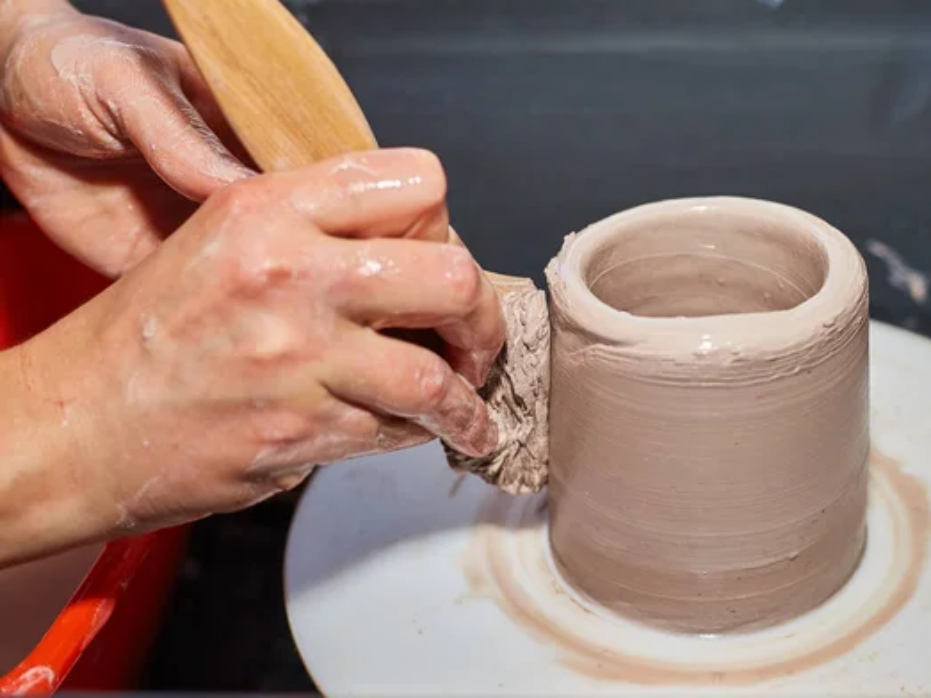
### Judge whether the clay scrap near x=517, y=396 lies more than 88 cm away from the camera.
no

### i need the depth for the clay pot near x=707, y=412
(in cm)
54.5 cm

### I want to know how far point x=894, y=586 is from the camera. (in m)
0.596 m

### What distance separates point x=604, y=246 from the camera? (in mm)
593 mm

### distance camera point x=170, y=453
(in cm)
51.2 cm

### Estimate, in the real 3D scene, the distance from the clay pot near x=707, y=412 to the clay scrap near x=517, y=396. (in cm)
7.1 cm

